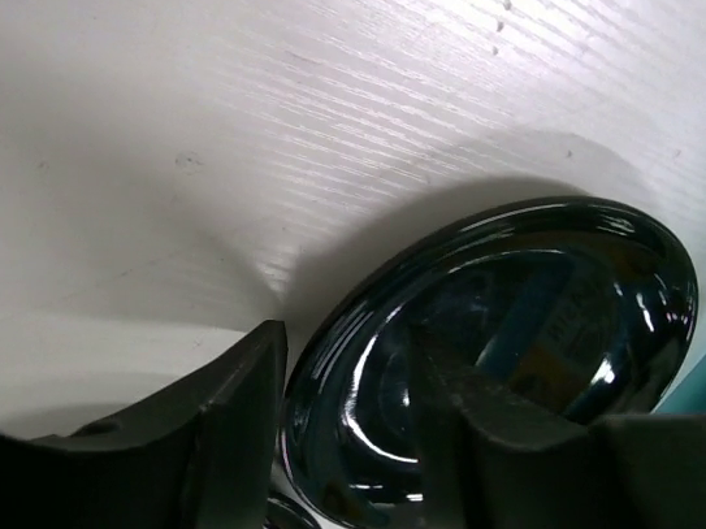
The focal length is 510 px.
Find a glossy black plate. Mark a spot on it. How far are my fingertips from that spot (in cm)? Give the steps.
Where the fingertips would meet: pixel (342, 331), depth: about 14.9 cm
Glossy black plate: pixel (564, 295), depth: about 16.7 cm
Forward = object depth - fingertip depth = 16.7 - 14.9 = 1.8 cm
Right of the fingertips: about 7.2 cm
Down from the fingertips: about -1.0 cm
Total distance = sqrt(forward^2 + right^2 + down^2) = sqrt(1.8^2 + 7.2^2 + (-1.0)^2) = 7.5 cm
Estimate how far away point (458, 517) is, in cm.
6.1
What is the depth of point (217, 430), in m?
0.078
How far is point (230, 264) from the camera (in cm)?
13.4
